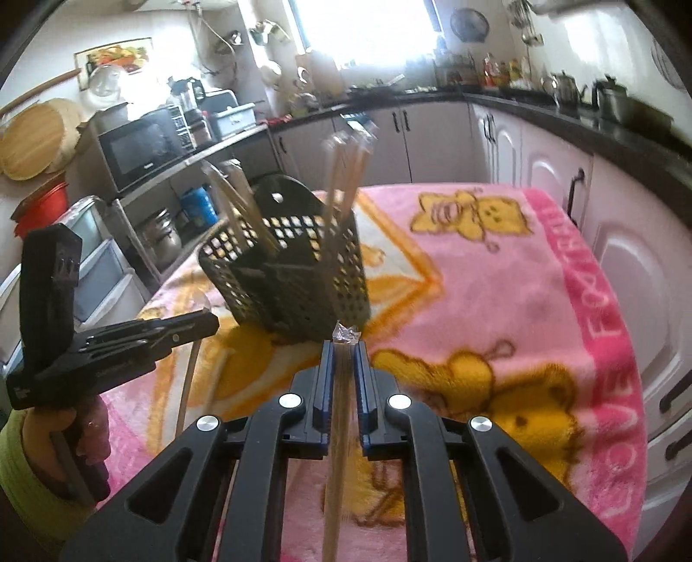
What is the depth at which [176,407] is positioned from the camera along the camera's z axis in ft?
0.818

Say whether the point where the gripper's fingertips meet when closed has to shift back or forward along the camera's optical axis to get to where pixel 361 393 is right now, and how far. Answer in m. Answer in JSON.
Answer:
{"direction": "back", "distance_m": 0.045}

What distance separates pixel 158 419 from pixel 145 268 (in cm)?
83.5

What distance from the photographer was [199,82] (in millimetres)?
905

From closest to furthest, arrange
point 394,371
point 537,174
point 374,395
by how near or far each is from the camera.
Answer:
point 374,395 → point 394,371 → point 537,174

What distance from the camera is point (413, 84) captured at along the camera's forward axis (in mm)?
1475

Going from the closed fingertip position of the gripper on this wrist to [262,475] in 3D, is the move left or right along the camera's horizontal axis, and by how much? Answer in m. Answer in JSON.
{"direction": "left", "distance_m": 0.020}

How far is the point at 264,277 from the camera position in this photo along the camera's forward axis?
241 mm

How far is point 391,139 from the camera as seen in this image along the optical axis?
1.396 m

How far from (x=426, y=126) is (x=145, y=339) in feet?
5.270

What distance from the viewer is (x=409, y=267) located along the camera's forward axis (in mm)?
342

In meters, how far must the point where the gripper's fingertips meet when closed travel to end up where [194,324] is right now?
0.113

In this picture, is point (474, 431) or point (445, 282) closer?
point (474, 431)

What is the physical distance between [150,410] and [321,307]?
27.5 cm

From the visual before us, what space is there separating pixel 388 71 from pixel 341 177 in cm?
202.6

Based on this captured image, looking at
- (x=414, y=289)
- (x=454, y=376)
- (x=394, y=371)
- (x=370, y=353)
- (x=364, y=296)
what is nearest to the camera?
(x=454, y=376)

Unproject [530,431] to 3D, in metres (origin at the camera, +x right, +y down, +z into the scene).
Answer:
(0.148, 0.116, 0.147)

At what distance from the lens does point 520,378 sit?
18.0cm

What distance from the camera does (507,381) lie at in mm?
183

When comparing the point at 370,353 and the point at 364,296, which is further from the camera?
the point at 364,296

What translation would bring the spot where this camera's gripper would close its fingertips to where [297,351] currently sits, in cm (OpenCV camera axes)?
(-5.1, 3.6, 15.1)

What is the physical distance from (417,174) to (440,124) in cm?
36.0

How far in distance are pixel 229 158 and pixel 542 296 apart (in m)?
1.995

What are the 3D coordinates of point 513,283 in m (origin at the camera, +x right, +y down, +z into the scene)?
(0.204, -0.002, 0.273)

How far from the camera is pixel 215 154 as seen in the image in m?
1.535

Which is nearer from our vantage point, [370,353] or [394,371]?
[394,371]

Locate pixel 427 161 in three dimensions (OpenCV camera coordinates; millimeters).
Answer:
(506, -746, 1430)
